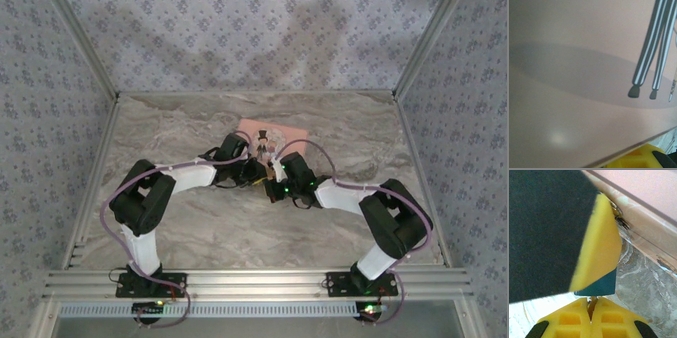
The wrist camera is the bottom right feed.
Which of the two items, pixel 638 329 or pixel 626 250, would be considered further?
pixel 626 250

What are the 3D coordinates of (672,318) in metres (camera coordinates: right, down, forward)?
(0.061, 0.050, 0.106)

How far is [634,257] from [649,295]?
0.035 metres

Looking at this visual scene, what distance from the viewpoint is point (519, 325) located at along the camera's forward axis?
15.5 centimetres

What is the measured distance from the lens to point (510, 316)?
0.161 meters

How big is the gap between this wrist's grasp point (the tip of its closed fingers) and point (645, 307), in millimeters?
50

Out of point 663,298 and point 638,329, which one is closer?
point 638,329

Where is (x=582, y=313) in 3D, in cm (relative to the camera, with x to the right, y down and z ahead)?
(-0.5, 3.1, 7.1)

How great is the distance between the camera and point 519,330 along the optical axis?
0.504 ft

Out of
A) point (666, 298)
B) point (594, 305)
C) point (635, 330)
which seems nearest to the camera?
point (635, 330)

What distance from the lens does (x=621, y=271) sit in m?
0.127

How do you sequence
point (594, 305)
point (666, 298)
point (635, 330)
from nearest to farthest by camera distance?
point (635, 330)
point (594, 305)
point (666, 298)

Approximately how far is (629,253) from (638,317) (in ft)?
0.227

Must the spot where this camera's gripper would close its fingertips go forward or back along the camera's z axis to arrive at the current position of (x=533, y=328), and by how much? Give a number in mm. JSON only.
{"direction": "back", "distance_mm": 35}

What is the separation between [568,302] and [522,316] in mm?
63

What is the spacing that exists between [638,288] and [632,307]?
0.017m

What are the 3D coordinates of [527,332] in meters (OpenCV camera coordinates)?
(-0.073, 0.087, 0.149)

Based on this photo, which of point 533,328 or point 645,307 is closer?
point 533,328

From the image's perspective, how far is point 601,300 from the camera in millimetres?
86

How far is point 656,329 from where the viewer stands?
109 millimetres

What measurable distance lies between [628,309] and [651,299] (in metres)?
0.021

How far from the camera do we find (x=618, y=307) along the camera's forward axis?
77 mm

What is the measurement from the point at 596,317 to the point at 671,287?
0.076 meters

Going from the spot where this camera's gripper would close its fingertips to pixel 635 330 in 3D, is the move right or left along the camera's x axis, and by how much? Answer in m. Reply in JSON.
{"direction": "right", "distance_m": 0.019}

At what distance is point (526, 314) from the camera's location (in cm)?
15.4

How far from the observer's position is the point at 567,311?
0.242 ft

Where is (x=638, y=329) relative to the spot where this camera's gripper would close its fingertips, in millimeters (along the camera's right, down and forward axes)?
(20, -4, -36)
